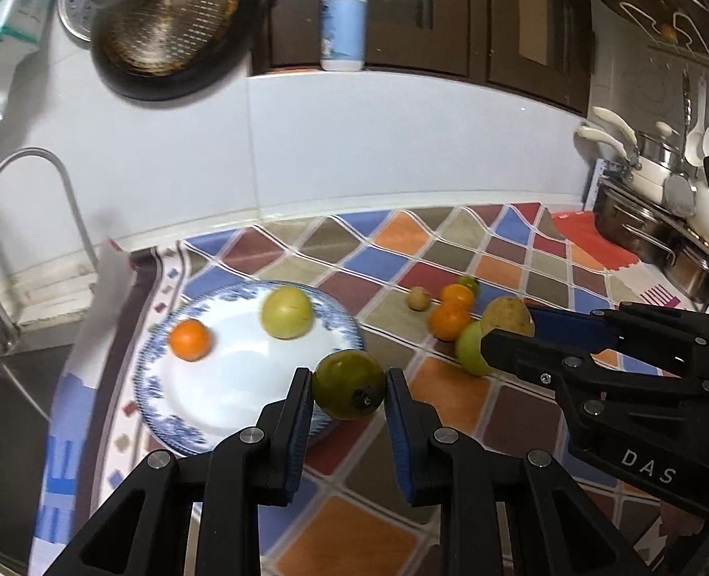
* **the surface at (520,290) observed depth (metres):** 0.373
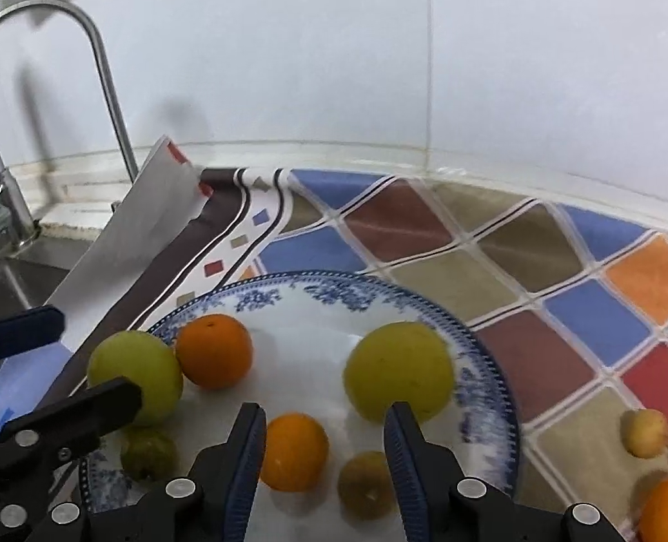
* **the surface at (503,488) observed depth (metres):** 0.138
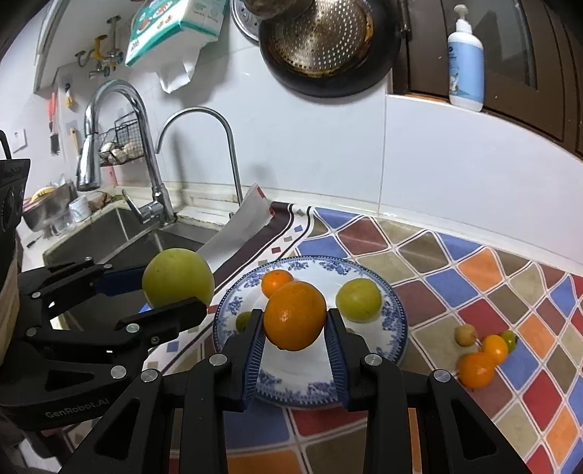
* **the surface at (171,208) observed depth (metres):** 0.552
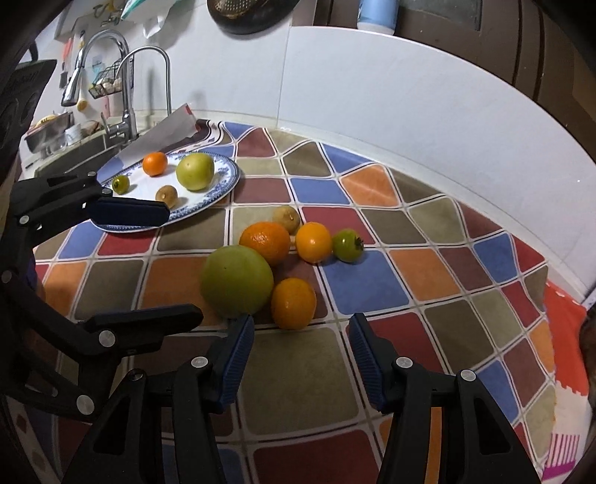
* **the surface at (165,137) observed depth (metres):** 0.371
